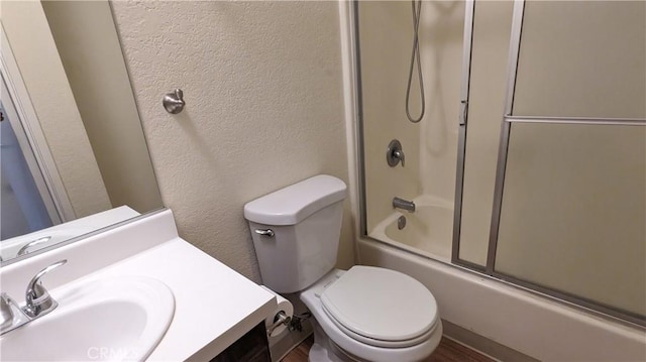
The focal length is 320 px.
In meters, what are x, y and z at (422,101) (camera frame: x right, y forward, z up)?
(0.62, 2.01, 0.50)

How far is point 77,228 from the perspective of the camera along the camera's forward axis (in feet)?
2.94

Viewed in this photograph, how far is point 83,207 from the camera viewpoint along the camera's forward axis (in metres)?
0.94

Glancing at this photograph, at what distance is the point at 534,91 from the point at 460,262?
0.76 meters

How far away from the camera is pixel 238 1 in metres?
1.09

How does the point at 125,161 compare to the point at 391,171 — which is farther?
the point at 391,171

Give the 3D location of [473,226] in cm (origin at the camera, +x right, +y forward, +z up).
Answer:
(73, 155, -22)

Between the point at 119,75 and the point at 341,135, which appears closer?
the point at 119,75

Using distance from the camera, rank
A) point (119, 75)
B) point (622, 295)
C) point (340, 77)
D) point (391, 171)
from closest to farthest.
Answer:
point (119, 75) < point (622, 295) < point (340, 77) < point (391, 171)

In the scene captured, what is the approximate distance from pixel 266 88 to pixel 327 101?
0.35 metres

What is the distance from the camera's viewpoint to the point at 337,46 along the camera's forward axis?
4.88ft

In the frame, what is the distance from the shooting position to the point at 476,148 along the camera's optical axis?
1.86 m

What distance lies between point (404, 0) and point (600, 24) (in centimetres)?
94

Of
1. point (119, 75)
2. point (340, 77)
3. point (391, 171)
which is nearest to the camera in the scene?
point (119, 75)

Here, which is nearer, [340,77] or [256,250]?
[256,250]

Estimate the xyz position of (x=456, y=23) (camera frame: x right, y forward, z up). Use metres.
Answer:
(0.76, 1.83, 0.89)

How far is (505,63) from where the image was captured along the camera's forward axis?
5.62 feet

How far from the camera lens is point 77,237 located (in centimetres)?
86

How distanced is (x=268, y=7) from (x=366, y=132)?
30.0 inches

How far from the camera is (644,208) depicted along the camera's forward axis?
1132 mm

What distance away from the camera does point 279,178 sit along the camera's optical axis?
134cm

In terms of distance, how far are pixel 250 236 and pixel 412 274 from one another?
82 centimetres

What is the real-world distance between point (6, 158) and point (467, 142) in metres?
1.96
